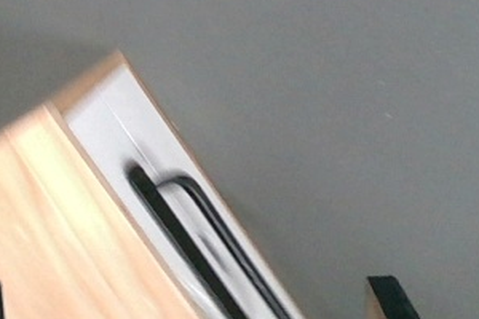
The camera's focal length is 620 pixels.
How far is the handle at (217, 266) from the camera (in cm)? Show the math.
Real span ≈ 3.6 cm
Edges: (200, 279), (241, 249)
Apparent span = √((241 − 200)² + (279 − 249)²) = 51 px
Distance from the camera = focal length × real span / apparent span = 620 × 3.6 / 51 = 43.8 cm
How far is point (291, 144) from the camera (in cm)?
58.7
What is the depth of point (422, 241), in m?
0.602
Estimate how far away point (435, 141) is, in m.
0.579
